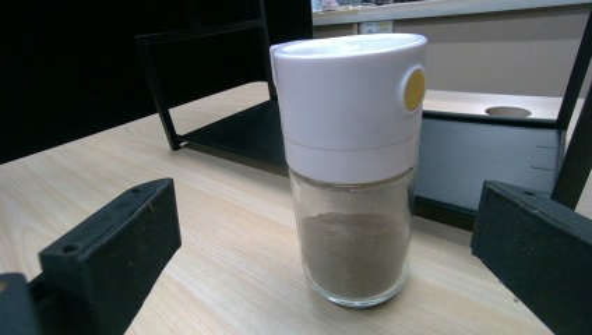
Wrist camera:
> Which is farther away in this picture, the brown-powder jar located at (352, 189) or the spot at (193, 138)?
The spot at (193, 138).
